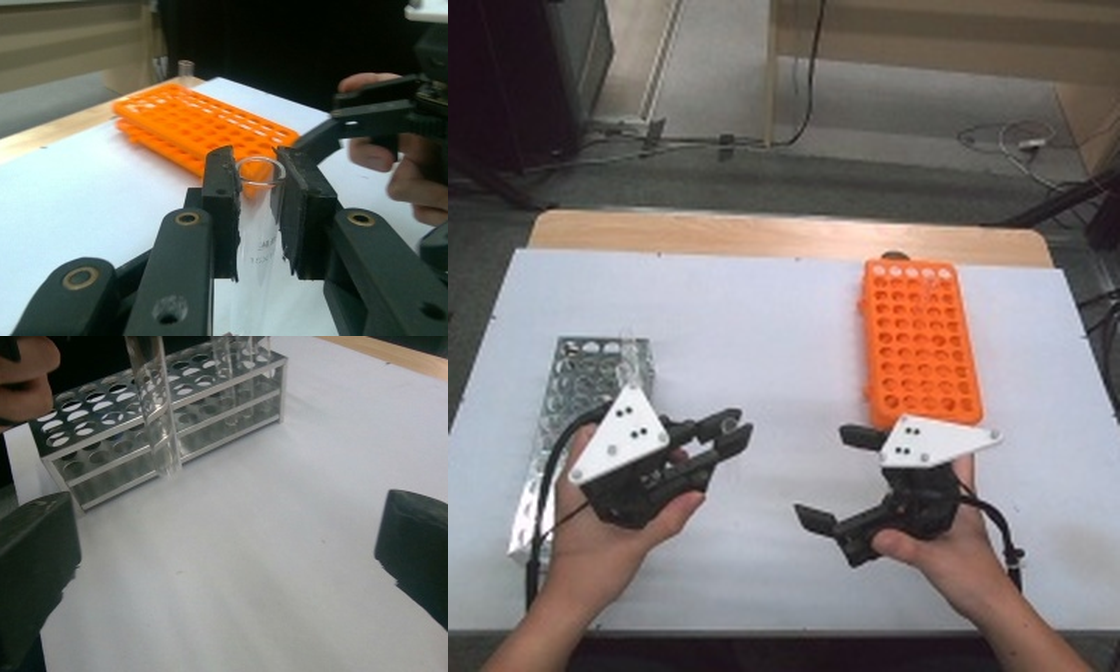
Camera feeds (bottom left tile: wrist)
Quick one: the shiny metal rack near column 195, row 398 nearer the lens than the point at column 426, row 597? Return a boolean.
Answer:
False
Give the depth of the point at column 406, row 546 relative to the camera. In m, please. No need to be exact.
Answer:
Estimated at 0.08 m.
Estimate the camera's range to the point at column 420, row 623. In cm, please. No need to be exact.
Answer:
Maybe 19 cm.
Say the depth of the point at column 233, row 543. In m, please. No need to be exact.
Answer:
Maybe 0.24 m.
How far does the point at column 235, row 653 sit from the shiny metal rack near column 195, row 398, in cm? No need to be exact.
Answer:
21 cm or so.
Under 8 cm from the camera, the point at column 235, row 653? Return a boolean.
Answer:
False
